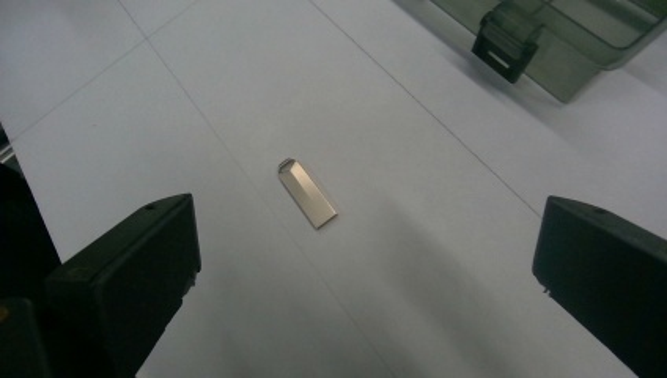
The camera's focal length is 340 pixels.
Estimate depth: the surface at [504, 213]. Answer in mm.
152
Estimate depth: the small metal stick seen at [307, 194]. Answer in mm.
170
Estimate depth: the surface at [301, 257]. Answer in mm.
162
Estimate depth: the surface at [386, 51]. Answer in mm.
186
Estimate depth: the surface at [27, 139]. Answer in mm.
211
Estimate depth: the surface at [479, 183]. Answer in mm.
158
